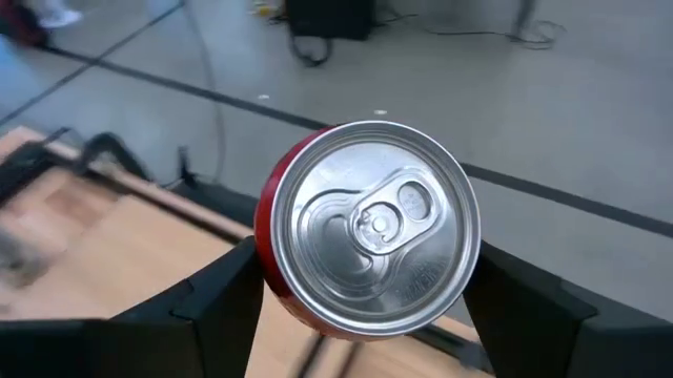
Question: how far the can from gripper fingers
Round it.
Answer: Distance is 0.02 meters.

